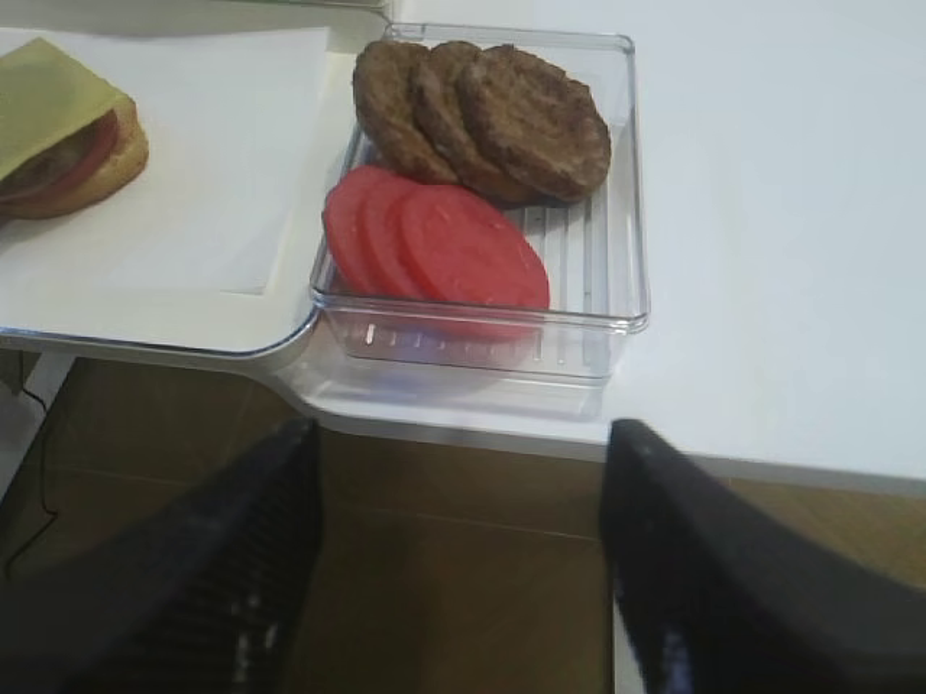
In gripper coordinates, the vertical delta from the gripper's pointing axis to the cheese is 4.3 centimeters up.
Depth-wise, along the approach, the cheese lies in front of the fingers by 27.0 centimeters.
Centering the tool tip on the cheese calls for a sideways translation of 20.5 centimeters left.
